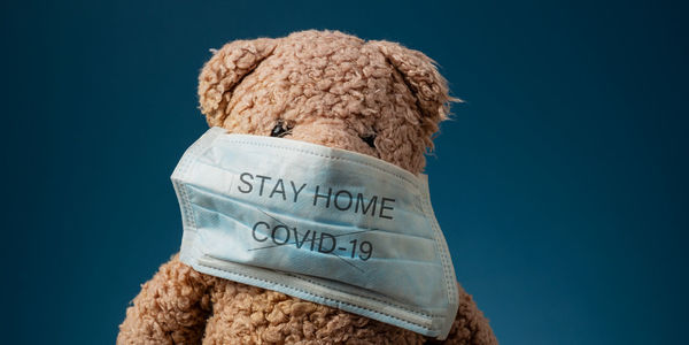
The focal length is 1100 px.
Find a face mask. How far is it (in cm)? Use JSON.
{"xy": [317, 227], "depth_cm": 59.7}
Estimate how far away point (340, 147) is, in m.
0.601
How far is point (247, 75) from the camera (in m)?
0.655
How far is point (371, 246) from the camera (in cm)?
60.1
